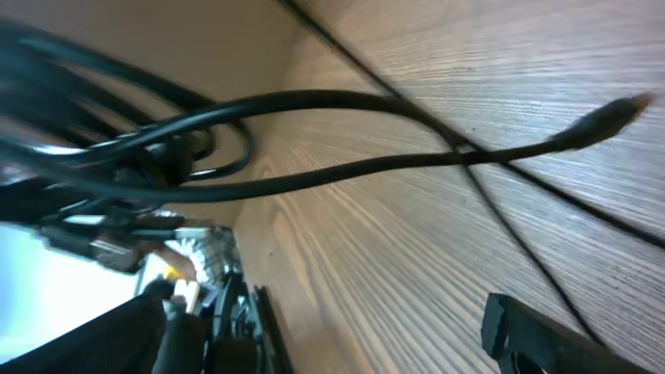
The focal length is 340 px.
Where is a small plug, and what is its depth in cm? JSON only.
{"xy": [606, 121], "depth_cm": 16.4}
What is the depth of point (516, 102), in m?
0.213
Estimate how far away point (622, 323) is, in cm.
13.9
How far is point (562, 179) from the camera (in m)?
0.176
